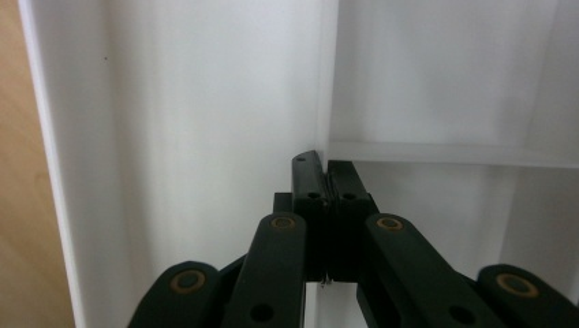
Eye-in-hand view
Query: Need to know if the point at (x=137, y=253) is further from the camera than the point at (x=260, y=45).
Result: Yes.
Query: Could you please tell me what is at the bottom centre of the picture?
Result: A black gripper
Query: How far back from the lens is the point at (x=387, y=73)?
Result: Approximately 11.5 cm.
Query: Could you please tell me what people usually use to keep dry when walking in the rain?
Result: An umbrella or raincoat
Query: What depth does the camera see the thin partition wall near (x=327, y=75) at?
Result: Approximately 11.5 cm.
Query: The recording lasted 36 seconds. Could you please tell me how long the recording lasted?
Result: The recording lasted 36 seconds.
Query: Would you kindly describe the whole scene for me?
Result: A black robotic gripper with its fingers together reaches over a white tray split into compartments by thin walls. The compartments in view look empty. A strip of wood-coloured surface shows along the left side.
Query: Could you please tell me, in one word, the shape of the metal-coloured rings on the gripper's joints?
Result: Round
